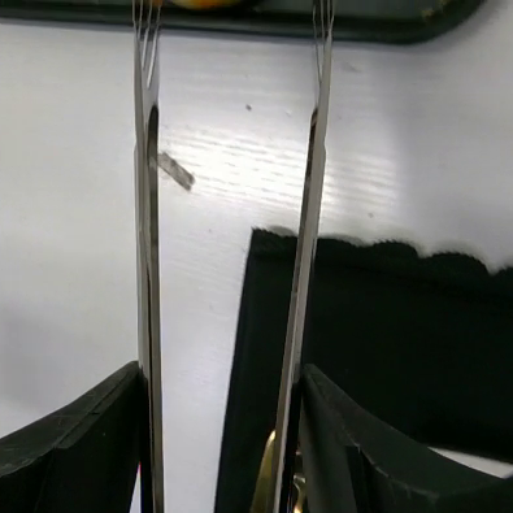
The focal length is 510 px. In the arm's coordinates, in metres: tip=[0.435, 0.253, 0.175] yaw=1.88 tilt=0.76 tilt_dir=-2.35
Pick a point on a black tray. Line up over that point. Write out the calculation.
Black tray: pixel (364, 20)
Where the gripper would land: (337, 293)
Offset right in the image: about 0.007 m
Offset up in the image: about 0.135 m
Image right, in the arm's axes = (cos(yaw), sin(yaw)) = (cos(1.88), sin(1.88)) = (-0.304, 0.953)
Image up, in the arm's axes = (-sin(yaw), cos(yaw)) = (-0.953, -0.304)
Move = offset right * image right + offset up * image up = 0.007 * (-0.304, 0.953) + 0.135 * (-0.953, -0.304) = (-0.131, -0.034) m
Goal = tip + move = (0.435, 0.253) + (-0.131, -0.034) = (0.304, 0.219) m
Distance to move = sqrt((-0.131)^2 + (-0.034)^2) = 0.135 m
Lined up before moving (within 0.02 m)? 0.135 >= 0.02, so no
